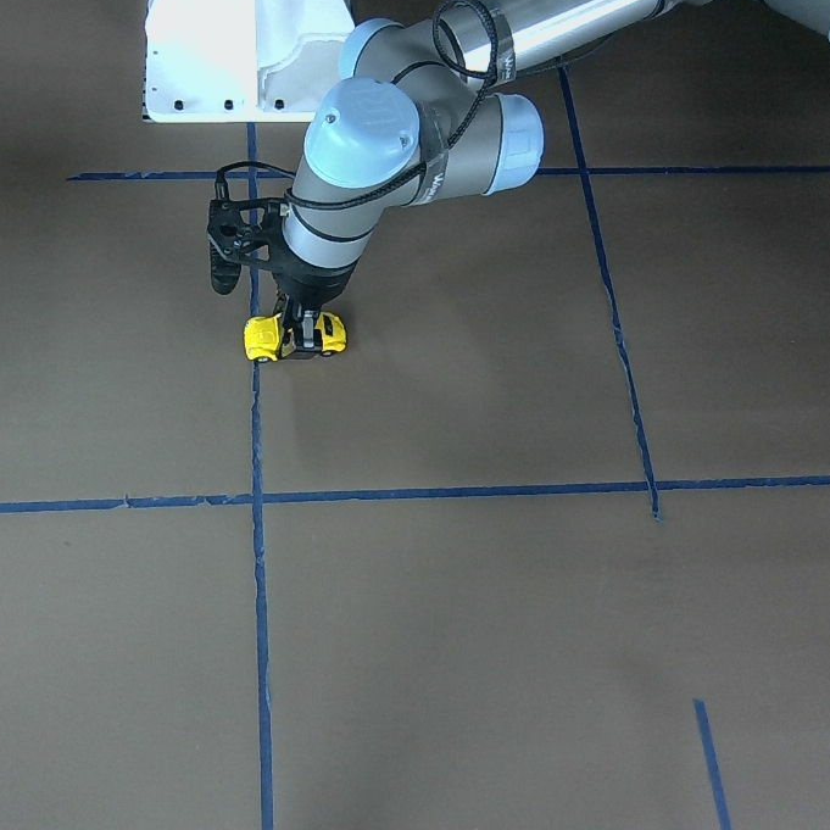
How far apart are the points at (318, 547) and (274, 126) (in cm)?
52.3
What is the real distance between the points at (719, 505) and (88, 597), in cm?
63.0
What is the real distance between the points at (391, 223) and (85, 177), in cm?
36.0
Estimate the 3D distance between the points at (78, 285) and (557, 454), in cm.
54.3
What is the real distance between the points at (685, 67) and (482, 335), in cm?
50.0
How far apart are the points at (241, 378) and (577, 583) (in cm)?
39.3
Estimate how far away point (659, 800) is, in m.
0.730
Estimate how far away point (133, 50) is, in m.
1.065
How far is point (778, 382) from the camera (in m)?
0.917
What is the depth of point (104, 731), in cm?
74.4
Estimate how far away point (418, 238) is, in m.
0.969
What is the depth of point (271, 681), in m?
0.764
